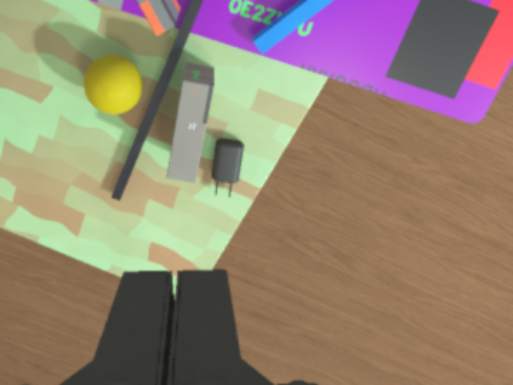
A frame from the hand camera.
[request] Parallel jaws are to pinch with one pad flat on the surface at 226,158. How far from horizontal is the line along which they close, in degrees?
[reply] 88 degrees
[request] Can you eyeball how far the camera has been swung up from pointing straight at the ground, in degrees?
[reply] 27 degrees
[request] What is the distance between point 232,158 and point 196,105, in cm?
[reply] 8 centimetres
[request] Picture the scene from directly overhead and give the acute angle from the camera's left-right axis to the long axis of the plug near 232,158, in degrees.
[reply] 81 degrees
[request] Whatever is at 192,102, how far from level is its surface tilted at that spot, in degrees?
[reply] 0 degrees
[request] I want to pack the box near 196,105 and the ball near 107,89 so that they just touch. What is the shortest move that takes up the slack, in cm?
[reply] 3 centimetres
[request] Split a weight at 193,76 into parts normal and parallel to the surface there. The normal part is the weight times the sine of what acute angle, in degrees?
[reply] 1 degree
